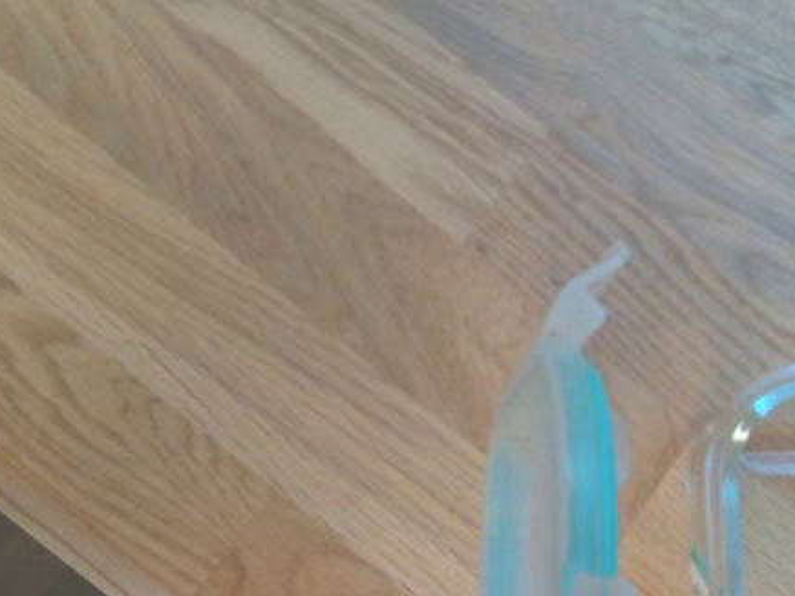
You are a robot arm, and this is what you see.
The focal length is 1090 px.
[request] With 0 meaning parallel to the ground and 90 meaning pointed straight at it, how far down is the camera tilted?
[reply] 78 degrees.
